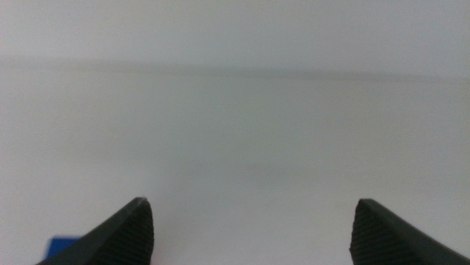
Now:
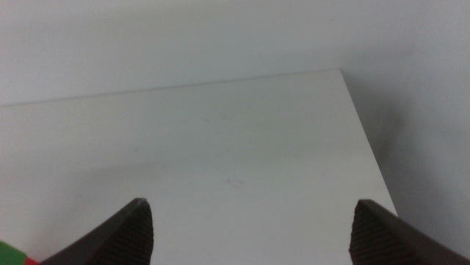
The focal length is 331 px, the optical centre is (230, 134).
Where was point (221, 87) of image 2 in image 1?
[346, 79]
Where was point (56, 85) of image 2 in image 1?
[167, 50]
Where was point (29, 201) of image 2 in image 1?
[135, 176]
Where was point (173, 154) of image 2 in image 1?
[287, 154]
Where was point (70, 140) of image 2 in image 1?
[177, 115]
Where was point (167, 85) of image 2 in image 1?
[284, 67]
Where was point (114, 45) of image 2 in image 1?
[240, 18]
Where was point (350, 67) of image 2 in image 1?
out of view
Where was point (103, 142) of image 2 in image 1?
[211, 124]
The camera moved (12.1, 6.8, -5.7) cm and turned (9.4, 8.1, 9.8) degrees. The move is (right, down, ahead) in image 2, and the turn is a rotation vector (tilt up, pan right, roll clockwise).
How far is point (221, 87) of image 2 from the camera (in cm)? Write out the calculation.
In image 1: (346, 79)
Lens distortion: small
Corrected for the turn = (346, 79) rotated by (-9.4, -8.1, -9.8) degrees = (288, 121)
Parallax in x = 288 - 221 = 67 px
Pixels from centre = 288 - 230 = 58 px
Depth = (focal length * move right - pixels from centre * move ahead) / parallax = (331 * 12.1 - 58 * (-5.7)) / 67 = (4005.1 - (-330.6)) / 67 = 4335.7 / 67 = 64.7 cm
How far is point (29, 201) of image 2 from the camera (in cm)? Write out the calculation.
In image 1: (135, 176)
Lens distortion: small
Corrected for the turn = (135, 176) rotated by (-9.4, -8.1, -9.8) degrees = (91, 258)
Parallax in x = 91 - 29 = 62 px
Pixels from centre = 91 - 230 = -139 px
Depth = (focal length * move right - pixels from centre * move ahead) / parallax = (331 * 12.1 - (-139) * (-5.7)) / 62 = (4005.1 - 792.3) / 62 = 3212.8 / 62 = 51.8 cm
